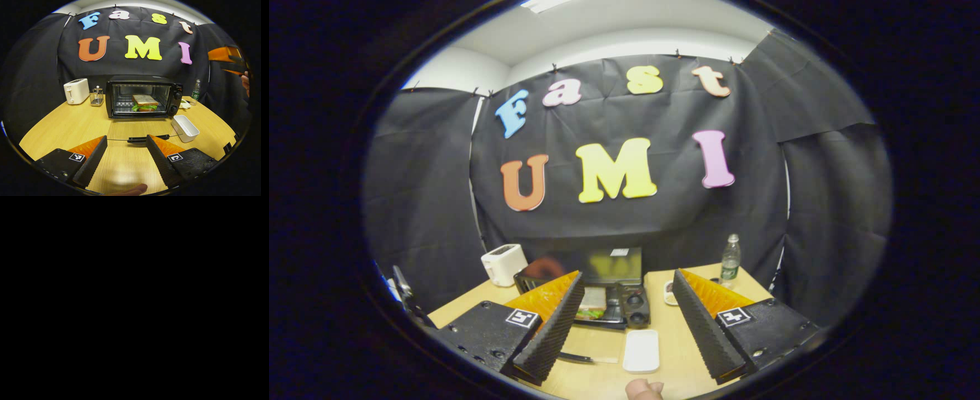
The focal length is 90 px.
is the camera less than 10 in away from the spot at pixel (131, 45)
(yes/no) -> no
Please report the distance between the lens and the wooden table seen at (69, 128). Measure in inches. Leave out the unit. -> 11.3
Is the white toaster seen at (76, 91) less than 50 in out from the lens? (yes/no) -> yes
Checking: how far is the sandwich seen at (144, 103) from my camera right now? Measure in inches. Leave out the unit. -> 15.3
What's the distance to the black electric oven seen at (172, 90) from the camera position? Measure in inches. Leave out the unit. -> 13.3
